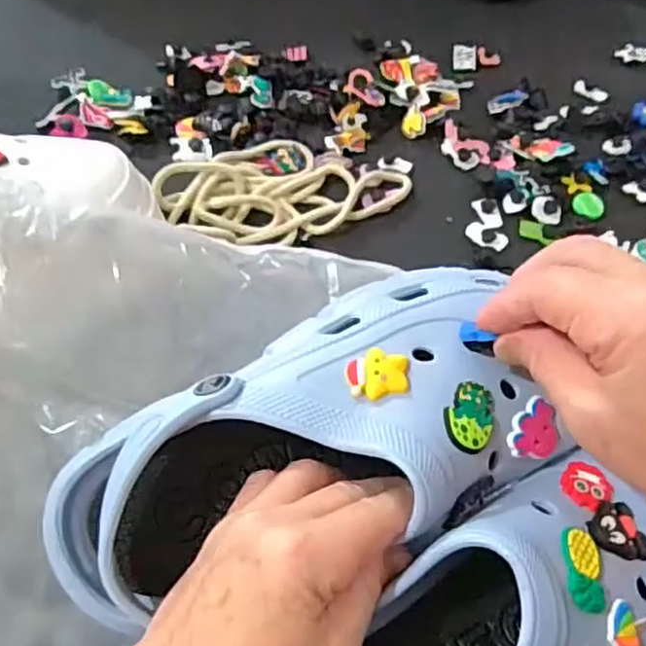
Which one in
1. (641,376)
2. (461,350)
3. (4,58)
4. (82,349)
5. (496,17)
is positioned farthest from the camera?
(496,17)

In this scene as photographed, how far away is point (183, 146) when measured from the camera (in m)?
0.569

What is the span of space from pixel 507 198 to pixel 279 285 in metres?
0.216

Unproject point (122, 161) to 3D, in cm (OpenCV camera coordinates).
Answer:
(-11.7, -9.2, 43.1)

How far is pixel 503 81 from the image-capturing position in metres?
0.643

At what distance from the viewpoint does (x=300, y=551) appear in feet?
0.706

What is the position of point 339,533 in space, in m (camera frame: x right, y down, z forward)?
(0.006, 0.072, 0.225)

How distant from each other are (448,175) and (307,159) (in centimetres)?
11.0

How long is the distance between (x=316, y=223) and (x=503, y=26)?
1.115ft

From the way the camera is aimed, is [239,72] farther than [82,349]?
Yes

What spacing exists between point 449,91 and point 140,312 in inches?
14.14

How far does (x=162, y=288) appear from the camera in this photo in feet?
1.375

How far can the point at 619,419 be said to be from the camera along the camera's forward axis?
22.6 centimetres

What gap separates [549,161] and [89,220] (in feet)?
1.170

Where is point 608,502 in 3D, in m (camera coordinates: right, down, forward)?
(0.121, 0.076, 0.276)

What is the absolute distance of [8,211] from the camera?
14.61 inches

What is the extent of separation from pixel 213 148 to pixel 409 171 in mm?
153

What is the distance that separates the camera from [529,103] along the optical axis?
2.030 feet

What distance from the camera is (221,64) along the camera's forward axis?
616mm

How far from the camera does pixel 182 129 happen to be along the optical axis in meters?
0.580

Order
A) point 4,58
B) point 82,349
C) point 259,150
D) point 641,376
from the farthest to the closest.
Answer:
1. point 4,58
2. point 259,150
3. point 82,349
4. point 641,376

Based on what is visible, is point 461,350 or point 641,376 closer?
point 641,376

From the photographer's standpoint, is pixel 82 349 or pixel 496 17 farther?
pixel 496 17
